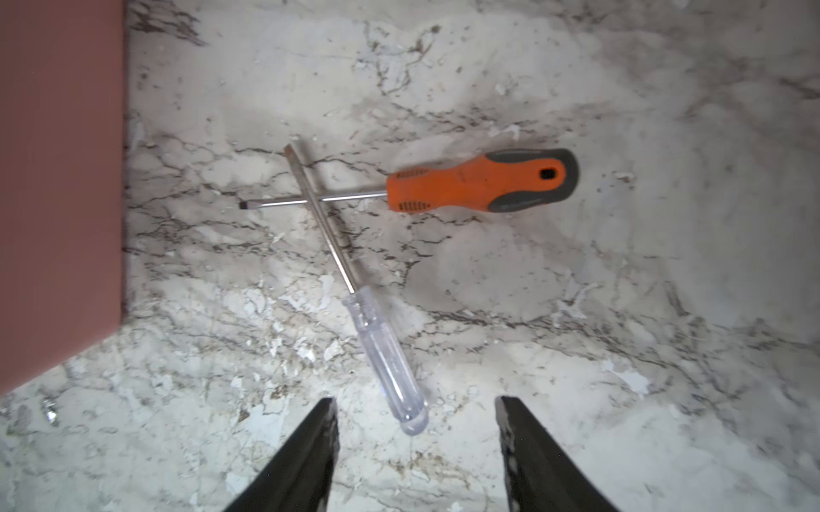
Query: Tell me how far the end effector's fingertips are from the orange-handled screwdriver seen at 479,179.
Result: Around 88 millimeters to the orange-handled screwdriver seen at 479,179.
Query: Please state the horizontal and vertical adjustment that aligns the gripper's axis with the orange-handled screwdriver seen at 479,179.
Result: To line the gripper up with the orange-handled screwdriver seen at 479,179 in its own frame, it should move 28 millimeters to the right and 60 millimeters up.
